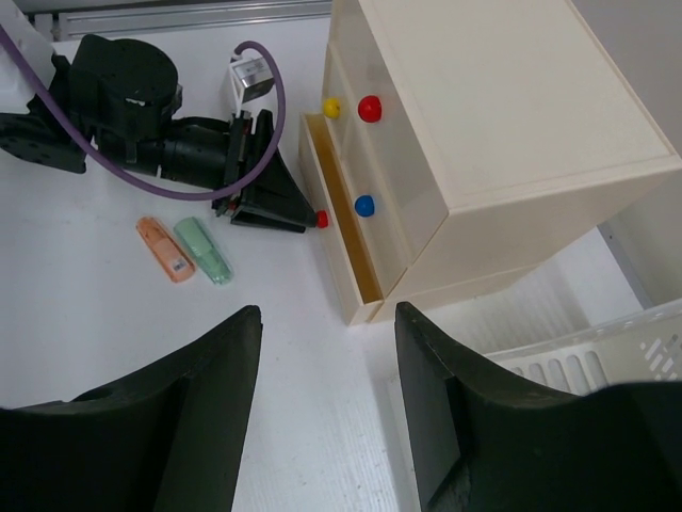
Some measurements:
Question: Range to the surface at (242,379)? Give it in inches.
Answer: Approx. 4.7 in

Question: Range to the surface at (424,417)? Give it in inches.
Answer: Approx. 3.8 in

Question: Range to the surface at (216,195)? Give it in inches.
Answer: Approx. 14.9 in

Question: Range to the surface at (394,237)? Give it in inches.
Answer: Approx. 12.7 in

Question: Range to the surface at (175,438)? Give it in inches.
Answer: Approx. 2.9 in

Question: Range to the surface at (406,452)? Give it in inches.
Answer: Approx. 15.9 in

